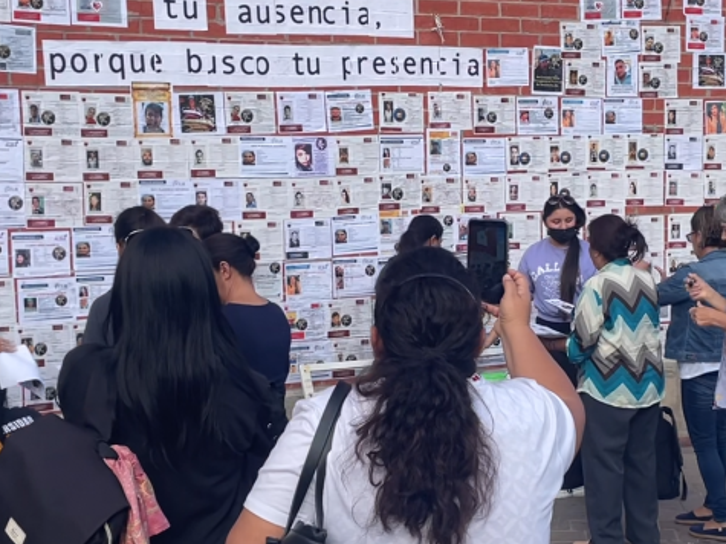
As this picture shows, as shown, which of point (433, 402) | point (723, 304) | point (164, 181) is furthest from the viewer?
point (164, 181)

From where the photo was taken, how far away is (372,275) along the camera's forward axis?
7.87 metres

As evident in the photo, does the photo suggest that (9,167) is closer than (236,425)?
No

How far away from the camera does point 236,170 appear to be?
24.2 feet

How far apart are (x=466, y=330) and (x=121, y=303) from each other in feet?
3.10

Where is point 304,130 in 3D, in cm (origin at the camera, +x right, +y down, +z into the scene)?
(-37, -90, 752)

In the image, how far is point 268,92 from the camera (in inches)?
292

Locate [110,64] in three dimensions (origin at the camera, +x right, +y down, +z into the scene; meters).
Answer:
(-1.48, -1.22, 7.05)

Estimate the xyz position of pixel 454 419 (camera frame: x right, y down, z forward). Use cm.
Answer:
(19, 30, 236)

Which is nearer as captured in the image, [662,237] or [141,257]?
[141,257]

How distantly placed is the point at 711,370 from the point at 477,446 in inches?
188

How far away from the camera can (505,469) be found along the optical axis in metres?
2.42

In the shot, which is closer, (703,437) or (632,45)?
(703,437)

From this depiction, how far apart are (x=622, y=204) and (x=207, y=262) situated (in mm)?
5811

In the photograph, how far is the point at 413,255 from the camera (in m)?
2.56

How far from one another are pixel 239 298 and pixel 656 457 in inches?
112

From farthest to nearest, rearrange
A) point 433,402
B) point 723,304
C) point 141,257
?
point 723,304 > point 141,257 > point 433,402

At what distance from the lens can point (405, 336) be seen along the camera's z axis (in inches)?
95.7

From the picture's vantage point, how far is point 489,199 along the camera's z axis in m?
7.98

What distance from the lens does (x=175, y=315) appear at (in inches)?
114

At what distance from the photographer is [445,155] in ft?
25.8

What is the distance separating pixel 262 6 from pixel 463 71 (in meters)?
1.43

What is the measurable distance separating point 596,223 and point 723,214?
2.49ft
